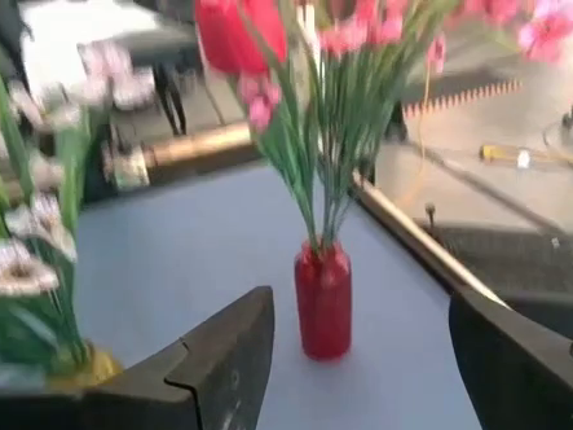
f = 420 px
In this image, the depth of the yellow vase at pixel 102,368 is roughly 326mm.
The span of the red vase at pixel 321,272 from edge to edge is 48mm.
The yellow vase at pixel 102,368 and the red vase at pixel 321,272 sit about 189mm from each other.
